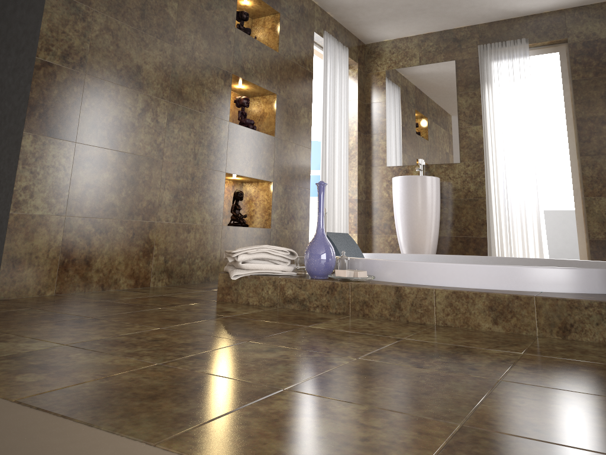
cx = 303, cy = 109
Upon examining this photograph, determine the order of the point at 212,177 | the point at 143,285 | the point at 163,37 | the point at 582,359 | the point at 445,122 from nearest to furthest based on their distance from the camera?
the point at 582,359, the point at 143,285, the point at 163,37, the point at 212,177, the point at 445,122

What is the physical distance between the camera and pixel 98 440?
72 centimetres

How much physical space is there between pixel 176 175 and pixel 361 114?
9.55ft

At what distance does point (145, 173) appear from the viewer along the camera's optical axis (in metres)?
2.90

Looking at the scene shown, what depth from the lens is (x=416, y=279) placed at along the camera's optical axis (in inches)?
79.3

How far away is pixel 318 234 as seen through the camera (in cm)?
219

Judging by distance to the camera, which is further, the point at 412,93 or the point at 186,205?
the point at 412,93

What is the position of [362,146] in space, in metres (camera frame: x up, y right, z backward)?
(-0.40, 0.65, -5.57)

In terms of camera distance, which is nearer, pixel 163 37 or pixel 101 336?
pixel 101 336

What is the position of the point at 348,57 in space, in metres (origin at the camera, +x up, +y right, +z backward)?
(0.55, 0.48, -5.40)

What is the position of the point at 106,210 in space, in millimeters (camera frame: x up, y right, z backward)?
(-521, -1017, -2643)

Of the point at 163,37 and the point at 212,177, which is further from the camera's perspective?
the point at 212,177

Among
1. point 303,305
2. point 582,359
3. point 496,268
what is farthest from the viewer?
point 303,305

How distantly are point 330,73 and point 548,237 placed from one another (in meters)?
4.08

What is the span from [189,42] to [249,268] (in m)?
1.64

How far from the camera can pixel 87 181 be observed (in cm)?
256

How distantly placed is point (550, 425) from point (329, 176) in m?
3.88

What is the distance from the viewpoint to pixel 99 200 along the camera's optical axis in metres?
2.61

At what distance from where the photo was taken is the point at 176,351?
1.27 metres

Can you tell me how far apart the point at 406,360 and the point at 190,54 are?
2488 millimetres

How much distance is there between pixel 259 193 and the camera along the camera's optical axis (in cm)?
403

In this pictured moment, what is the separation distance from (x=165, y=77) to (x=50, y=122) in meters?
0.81

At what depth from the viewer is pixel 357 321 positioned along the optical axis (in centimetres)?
185
